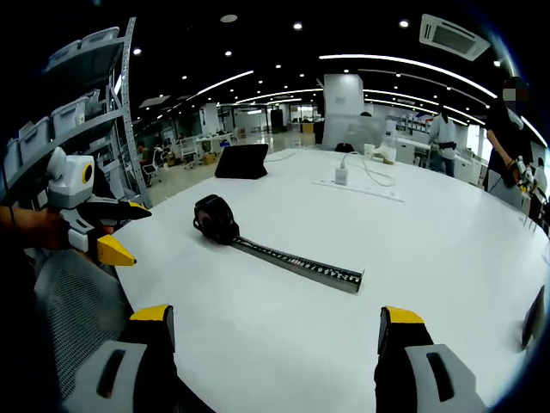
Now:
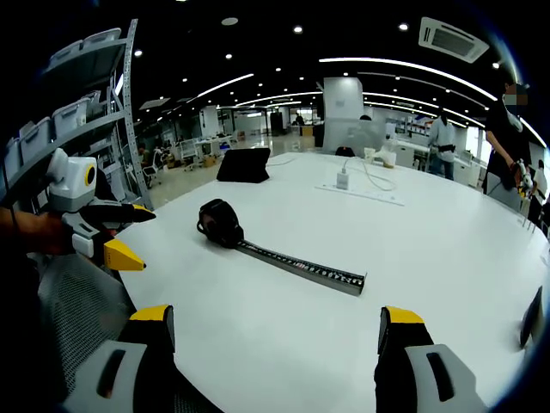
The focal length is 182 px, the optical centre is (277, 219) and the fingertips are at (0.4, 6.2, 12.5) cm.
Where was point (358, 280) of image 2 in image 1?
[355, 277]
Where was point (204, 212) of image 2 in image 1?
[200, 208]
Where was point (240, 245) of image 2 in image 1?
[235, 242]
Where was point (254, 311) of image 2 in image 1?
[248, 309]
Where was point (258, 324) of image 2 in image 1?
[252, 322]
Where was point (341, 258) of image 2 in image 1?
[338, 254]
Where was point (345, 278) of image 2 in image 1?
[341, 275]
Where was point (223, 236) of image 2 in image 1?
[217, 232]
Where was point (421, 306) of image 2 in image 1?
[421, 306]
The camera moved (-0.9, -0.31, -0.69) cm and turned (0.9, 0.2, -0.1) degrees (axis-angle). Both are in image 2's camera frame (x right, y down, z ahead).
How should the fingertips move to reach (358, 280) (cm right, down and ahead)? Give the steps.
Same point in image 1: (355, 277)
Lens distortion: too large to triangulate
Depth ~ 23.1 cm
Right of the camera ~ 11.6 cm
Down from the camera ~ 8.6 cm
Offset = (right, down, depth) - fingertips = (11.6, 8.6, 23.1) - (0.4, 6.2, 12.5) = (11.2, 2.4, 10.6) cm
Between the fingers? no
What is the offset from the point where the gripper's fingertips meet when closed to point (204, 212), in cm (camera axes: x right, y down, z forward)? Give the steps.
Same point in image 1: (200, 208)
Lens distortion: small
With the camera's turn undone = (200, 208) rotated by (-0.9, -0.2, 0.1) degrees = (199, 211)
Shift in x = 199 - 204 = -5 px, too small to triangulate
Depth ~ 32.8 cm
Right of the camera ~ -13.8 cm
Down from the camera ~ -1.5 cm
Offset = (right, down, depth) - fingertips = (-13.8, -1.5, 32.8) - (0.4, 6.2, 12.5) = (-14.2, -7.7, 20.3) cm
Between the fingers? no
